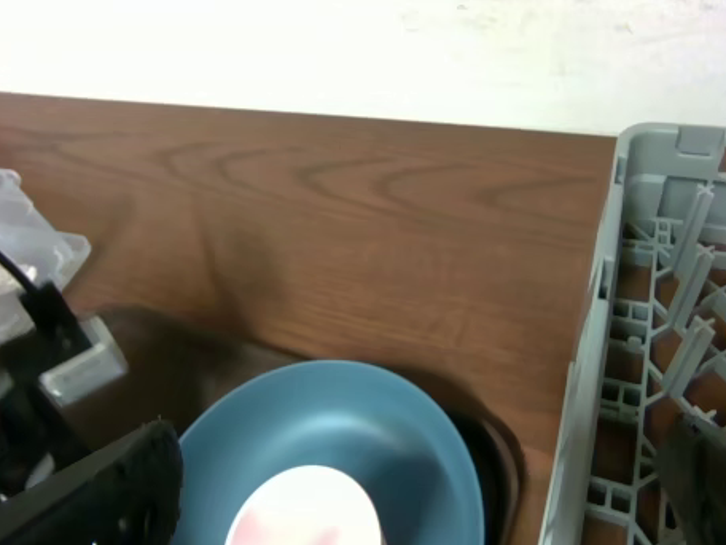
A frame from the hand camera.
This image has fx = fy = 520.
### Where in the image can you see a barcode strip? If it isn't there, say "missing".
missing

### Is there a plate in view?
yes

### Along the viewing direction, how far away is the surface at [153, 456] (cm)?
9.1 cm

